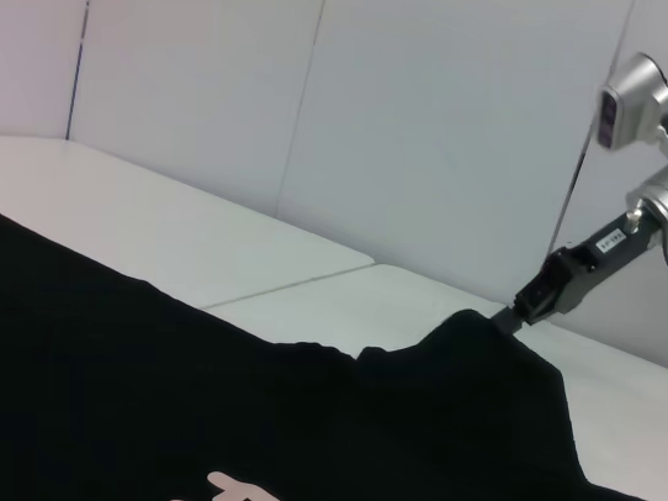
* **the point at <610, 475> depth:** 52.2 cm
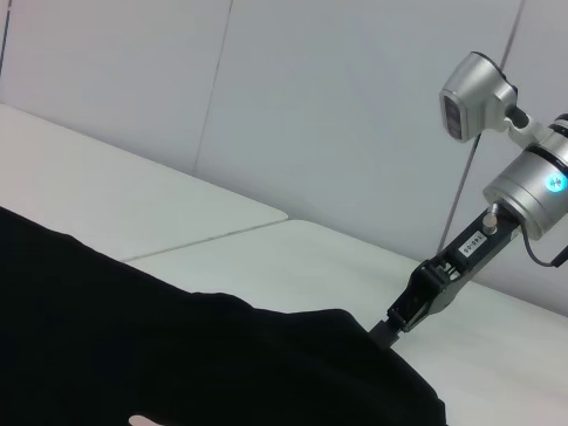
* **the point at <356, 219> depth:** 92.0 cm
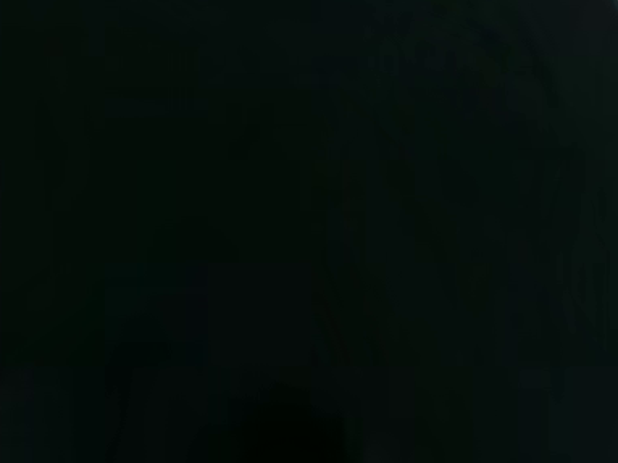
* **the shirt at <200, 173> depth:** 33.6 cm
